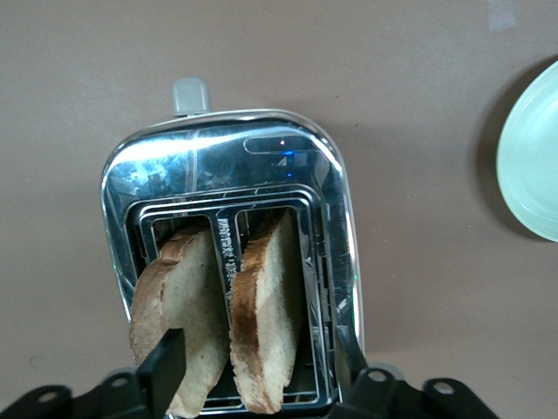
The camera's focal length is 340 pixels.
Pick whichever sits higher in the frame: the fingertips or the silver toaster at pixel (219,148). the silver toaster at pixel (219,148)
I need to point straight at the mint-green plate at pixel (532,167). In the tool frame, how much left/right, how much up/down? 27.0 centimetres right and 9.4 centimetres up
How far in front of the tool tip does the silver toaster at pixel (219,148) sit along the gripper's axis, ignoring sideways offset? around 3.1 centimetres
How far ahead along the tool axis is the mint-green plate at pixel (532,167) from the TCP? around 19.2 centimetres
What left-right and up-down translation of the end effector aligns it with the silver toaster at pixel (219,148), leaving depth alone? 2.4 centimetres left and 9.5 centimetres up
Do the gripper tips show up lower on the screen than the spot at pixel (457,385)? no
